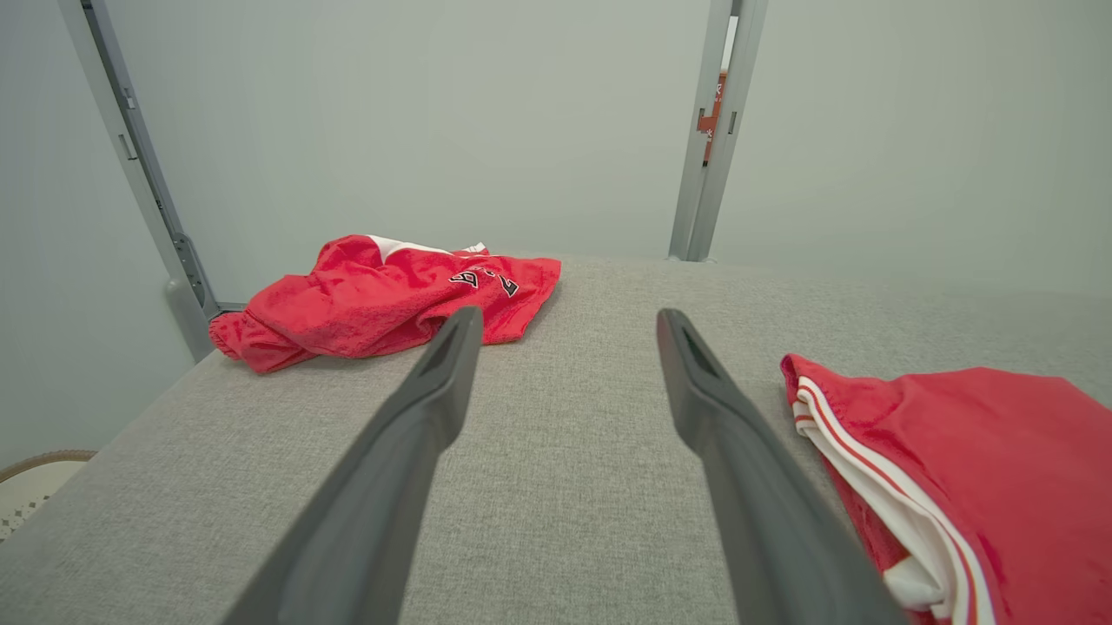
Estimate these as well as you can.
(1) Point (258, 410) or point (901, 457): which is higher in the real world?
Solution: point (901, 457)
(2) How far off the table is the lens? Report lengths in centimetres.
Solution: 20.7
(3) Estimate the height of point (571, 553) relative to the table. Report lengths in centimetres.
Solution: 0.0
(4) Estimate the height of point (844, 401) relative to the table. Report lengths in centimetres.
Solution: 2.9
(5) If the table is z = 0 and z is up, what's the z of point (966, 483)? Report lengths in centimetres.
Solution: 3.0
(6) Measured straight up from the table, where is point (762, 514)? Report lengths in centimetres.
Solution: 14.8
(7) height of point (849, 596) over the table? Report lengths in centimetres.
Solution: 15.0
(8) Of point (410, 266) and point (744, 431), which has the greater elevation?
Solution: point (744, 431)
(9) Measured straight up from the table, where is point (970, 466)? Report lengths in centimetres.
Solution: 3.0
